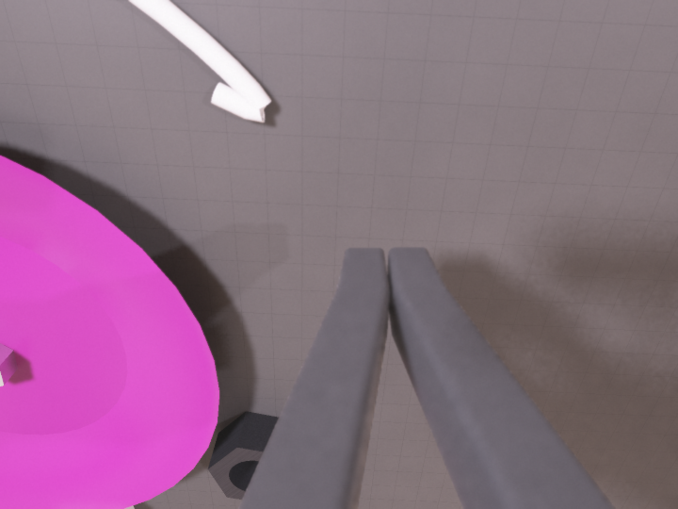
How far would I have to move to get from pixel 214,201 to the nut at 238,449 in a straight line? 11.3 cm
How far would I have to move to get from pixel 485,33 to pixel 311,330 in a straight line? 12.7 cm
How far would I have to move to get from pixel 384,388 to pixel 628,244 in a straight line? 11.6 cm
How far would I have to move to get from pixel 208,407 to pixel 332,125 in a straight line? 12.6 cm
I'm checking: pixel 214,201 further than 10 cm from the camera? yes
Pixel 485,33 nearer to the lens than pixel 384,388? yes
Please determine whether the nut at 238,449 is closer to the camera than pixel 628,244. no
